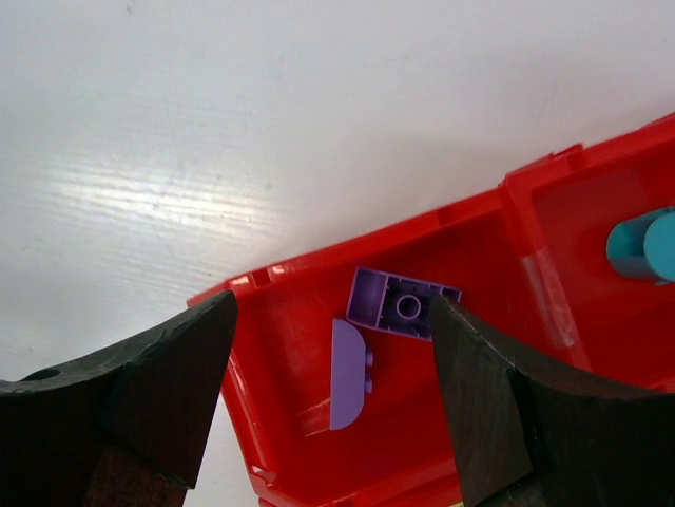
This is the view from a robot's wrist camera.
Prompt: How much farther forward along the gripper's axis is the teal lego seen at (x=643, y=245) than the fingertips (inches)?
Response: Approximately 2.7 in.

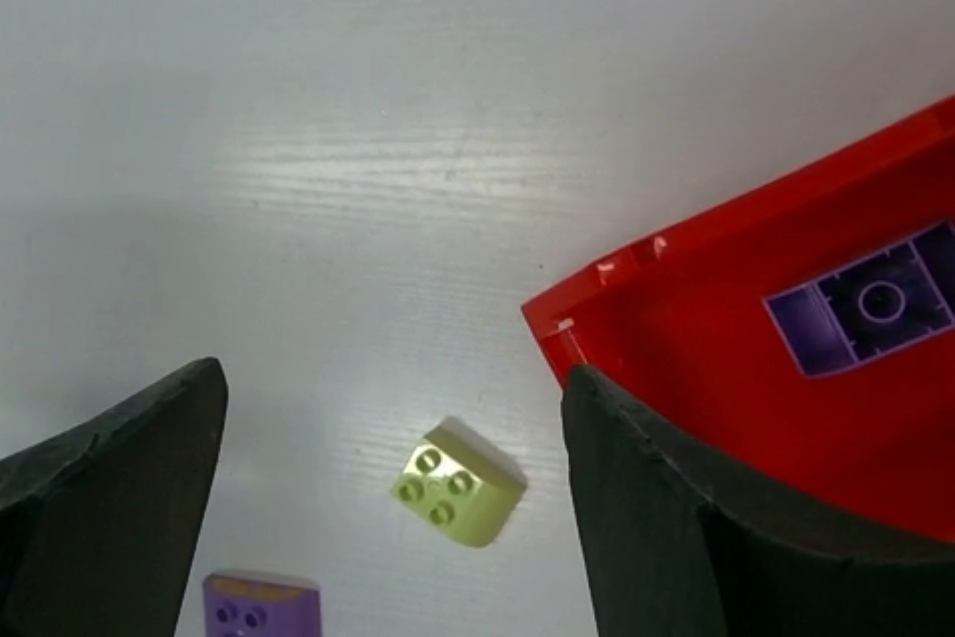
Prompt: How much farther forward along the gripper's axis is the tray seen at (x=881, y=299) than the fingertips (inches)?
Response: Approximately 3.0 in.

